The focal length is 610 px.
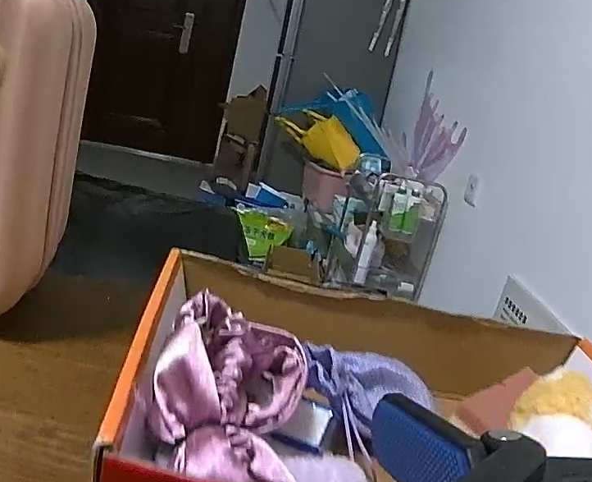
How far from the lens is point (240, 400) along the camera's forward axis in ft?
0.827

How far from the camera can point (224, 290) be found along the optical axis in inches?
16.28

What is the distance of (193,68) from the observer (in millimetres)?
4449

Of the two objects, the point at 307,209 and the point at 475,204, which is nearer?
the point at 475,204

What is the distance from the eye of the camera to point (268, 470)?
0.224 m

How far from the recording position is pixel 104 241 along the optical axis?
1137mm

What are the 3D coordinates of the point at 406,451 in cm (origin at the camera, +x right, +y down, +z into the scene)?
(2.5, 4.5, 12.6)

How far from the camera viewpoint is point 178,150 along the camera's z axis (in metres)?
4.640

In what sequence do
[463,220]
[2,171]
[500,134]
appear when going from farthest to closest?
[463,220] → [500,134] → [2,171]

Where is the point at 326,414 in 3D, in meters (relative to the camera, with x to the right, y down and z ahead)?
(0.016, 0.081, 0.281)

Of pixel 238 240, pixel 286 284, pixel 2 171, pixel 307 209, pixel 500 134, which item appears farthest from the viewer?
pixel 307 209

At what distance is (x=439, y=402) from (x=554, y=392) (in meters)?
0.143

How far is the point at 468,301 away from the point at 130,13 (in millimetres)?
3583

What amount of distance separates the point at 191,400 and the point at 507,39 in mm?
1756

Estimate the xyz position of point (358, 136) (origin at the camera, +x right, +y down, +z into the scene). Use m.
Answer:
(0.263, -0.422, 2.487)

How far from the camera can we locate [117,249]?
113.3 centimetres

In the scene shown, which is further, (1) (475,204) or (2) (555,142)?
(1) (475,204)

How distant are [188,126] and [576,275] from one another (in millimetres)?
3775

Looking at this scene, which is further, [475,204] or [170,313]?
[475,204]

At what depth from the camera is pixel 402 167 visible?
2.343m

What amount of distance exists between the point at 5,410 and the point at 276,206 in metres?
2.508

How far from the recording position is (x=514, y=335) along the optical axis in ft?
1.440

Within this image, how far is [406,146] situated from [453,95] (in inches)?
16.76
